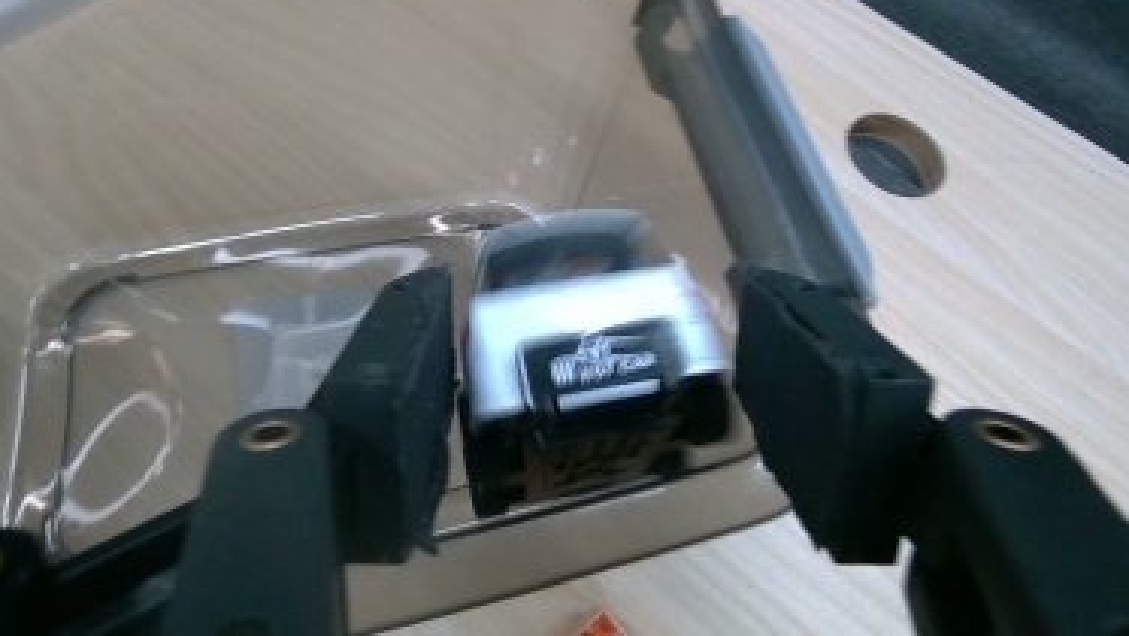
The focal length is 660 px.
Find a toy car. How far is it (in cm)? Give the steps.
Pixel: (597, 364)
Opposite edges: (467, 378), (708, 321)
Apparent size = √((708 − 467)² + (378 − 321)²) = 248 px
Real size ≈ 3.6 cm
Depth = focal length × real size ÷ apparent size = 660 × 3.6 ÷ 248 = 9.6 cm
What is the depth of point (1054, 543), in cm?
5.2
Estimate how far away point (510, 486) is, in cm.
9.2
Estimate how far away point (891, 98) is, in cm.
33.2
